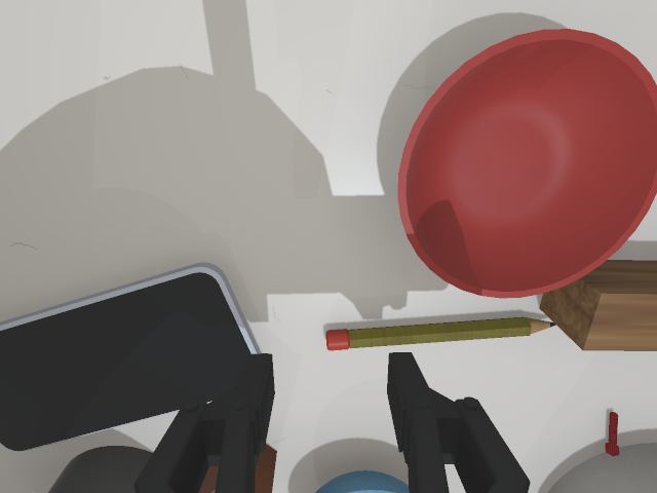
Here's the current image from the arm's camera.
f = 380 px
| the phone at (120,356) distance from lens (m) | 0.18 |
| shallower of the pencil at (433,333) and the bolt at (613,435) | pencil |
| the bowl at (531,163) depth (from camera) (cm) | 16 |
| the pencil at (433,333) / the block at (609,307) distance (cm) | 7 |
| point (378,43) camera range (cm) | 14 |
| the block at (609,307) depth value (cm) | 15 |
